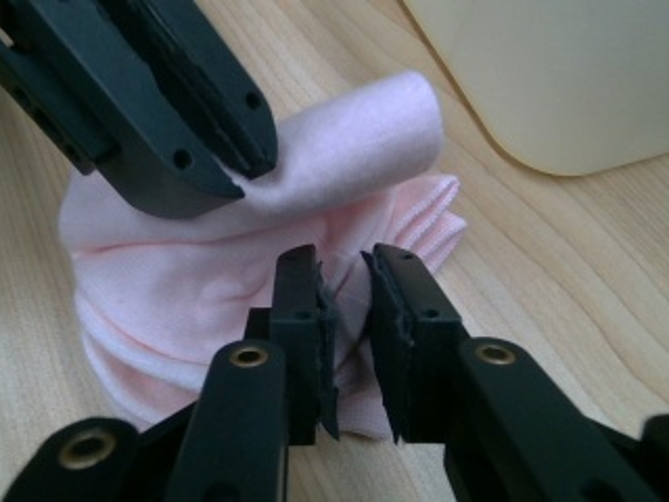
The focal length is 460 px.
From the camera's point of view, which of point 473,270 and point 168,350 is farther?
point 473,270

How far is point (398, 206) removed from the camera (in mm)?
119

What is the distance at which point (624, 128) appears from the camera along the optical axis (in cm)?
13.4

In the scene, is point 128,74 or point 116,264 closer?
point 128,74

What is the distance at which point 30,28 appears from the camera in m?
0.059

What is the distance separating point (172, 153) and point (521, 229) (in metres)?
0.114

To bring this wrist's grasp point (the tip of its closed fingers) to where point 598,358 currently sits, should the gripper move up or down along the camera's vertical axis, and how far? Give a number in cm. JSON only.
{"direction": "down", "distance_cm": 2.3}

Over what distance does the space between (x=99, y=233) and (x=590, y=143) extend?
135mm

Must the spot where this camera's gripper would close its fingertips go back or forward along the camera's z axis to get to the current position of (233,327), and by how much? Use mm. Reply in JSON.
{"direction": "back", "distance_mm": 18}

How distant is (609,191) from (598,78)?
0.052 metres

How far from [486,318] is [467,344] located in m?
0.066

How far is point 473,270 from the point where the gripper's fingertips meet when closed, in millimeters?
45

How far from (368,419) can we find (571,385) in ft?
0.193

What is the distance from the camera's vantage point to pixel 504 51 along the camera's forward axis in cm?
14.0

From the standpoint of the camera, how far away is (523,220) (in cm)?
14.6

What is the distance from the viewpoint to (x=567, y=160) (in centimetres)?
14.4

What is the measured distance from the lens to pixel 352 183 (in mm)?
88

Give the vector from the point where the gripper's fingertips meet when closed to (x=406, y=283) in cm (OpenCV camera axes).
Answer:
(1.1, -0.1, -3.4)

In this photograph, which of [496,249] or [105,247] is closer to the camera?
[105,247]

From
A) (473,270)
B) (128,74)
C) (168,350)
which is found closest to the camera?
(128,74)

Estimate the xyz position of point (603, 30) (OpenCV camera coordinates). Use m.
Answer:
(0.064, -0.053, 0.112)

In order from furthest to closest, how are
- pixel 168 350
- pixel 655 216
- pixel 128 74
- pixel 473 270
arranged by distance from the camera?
pixel 655 216
pixel 473 270
pixel 168 350
pixel 128 74

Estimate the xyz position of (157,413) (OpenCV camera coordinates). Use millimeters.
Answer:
(-36, 33, 90)

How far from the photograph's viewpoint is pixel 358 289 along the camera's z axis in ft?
0.318

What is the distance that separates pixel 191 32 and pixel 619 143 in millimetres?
128

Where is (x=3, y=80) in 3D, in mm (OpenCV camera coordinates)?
(-49, -25, 64)

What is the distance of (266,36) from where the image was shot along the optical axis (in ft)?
0.542
